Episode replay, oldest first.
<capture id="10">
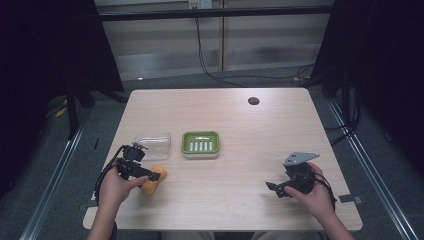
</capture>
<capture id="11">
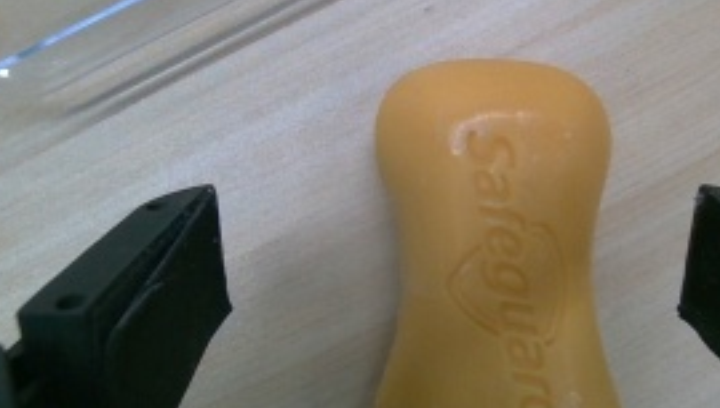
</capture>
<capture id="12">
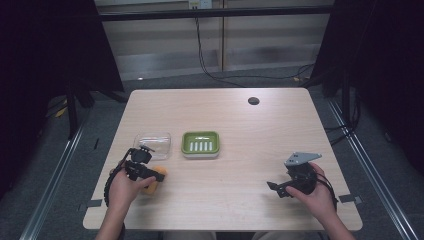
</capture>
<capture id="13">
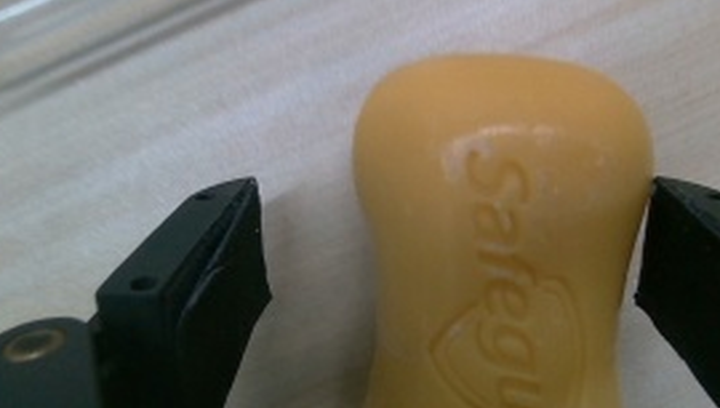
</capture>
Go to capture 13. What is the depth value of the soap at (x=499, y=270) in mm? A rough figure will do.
That's 75mm.
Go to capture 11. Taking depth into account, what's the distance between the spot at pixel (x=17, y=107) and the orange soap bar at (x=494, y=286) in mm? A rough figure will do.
That's roughly 119mm.
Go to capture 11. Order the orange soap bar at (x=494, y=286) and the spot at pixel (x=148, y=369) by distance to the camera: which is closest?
I'd say the spot at pixel (x=148, y=369).
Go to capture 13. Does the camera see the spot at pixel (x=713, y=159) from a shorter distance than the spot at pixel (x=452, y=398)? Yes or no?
no
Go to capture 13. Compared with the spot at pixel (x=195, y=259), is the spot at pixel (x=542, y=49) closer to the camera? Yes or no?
no
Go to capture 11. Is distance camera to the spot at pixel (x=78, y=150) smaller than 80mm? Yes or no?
no
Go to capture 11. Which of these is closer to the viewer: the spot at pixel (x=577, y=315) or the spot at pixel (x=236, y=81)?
Looks like the spot at pixel (x=577, y=315).
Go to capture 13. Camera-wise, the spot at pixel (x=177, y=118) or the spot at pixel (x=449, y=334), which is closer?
The spot at pixel (x=449, y=334) is the nearer one.
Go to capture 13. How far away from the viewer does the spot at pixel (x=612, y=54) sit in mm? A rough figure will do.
118mm from the camera.
